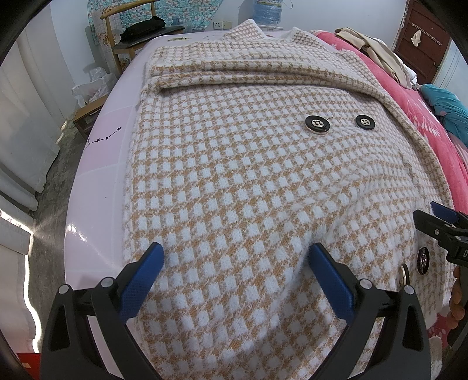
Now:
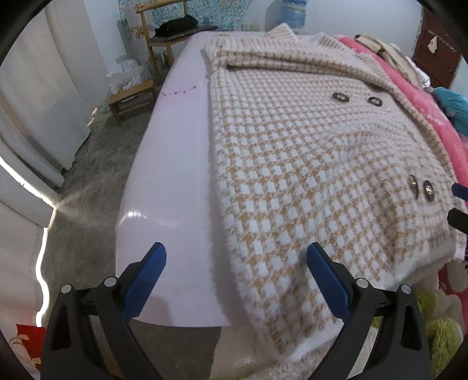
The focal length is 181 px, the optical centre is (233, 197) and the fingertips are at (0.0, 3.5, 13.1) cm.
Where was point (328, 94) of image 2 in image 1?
[298, 118]
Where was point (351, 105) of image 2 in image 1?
[332, 137]
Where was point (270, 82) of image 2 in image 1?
[215, 108]
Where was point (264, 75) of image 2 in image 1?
[208, 96]
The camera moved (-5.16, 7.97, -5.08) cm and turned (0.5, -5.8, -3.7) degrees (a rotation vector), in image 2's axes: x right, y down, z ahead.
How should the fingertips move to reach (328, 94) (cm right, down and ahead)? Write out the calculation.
Match in image 1: (298, 118)
Lens distortion: too large to triangulate
Depth by eye ~ 20.6 cm
Right of the camera ~ 13.7 cm
Down from the camera ~ -15.0 cm
Offset = (right, down, depth) - fingertips = (13.7, -15.0, 20.6) - (0.0, 3.5, 13.1) = (13.7, -18.5, 7.5) cm
Would closing now pinch that exact spot? no
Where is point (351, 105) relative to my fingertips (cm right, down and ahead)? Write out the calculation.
Match in image 1: (332, 137)
Lens distortion: too large to triangulate
Depth by eye ~ 19.0 cm
Right of the camera ~ 16.6 cm
Down from the camera ~ -13.0 cm
Offset = (right, down, depth) - fingertips = (16.6, -13.0, 19.0) - (0.0, 3.5, 13.1) = (16.6, -16.5, 5.9) cm
Would closing now pinch that exact spot? no
